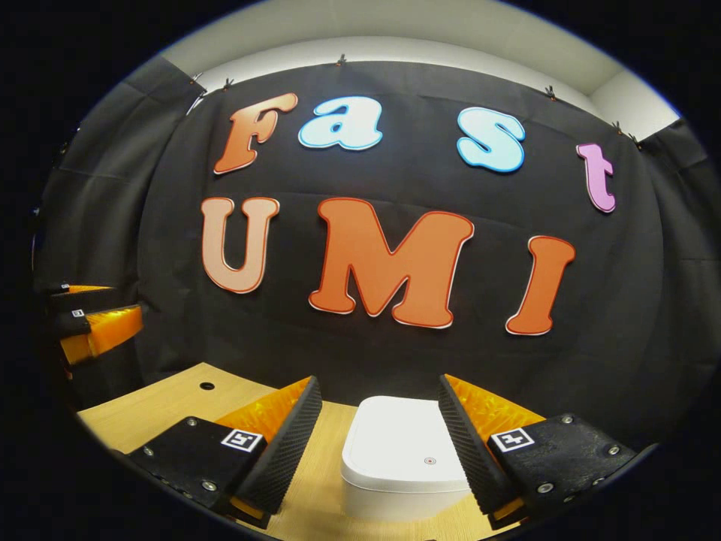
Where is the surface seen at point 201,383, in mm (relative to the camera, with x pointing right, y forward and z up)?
(-574, 618, -442)

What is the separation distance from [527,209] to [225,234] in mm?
843

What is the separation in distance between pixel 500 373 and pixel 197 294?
1020 millimetres

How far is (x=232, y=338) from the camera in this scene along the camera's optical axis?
2.278 feet

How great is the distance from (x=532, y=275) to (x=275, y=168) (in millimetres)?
760

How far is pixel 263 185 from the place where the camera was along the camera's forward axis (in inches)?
23.27

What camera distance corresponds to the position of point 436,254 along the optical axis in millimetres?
538

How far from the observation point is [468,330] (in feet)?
1.823

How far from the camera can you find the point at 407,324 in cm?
57.7

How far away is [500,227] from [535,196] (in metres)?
0.156

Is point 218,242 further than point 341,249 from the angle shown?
Yes

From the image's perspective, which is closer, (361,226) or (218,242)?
(361,226)

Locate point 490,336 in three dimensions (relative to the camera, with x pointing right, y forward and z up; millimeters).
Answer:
(341, 548, -200)

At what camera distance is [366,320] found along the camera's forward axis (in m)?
0.595

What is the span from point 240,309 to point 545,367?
97.4 centimetres

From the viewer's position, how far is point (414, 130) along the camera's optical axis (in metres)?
0.509

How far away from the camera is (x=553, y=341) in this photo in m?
0.509

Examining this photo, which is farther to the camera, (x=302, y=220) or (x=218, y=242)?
(x=218, y=242)

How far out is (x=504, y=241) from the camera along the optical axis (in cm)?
50.9

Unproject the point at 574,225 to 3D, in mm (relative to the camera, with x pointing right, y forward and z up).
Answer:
(593, 458, 150)

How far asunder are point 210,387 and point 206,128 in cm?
105.0
